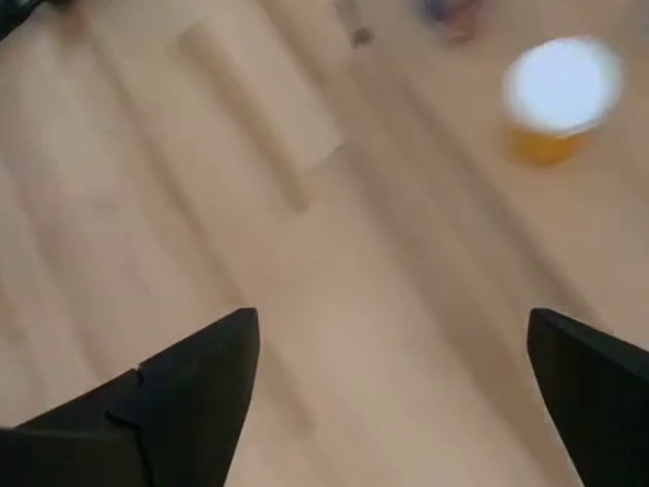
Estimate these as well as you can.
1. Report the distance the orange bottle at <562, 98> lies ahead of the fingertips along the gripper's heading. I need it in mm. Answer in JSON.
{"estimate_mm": 132}
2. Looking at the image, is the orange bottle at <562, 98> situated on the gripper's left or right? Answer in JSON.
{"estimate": "right"}
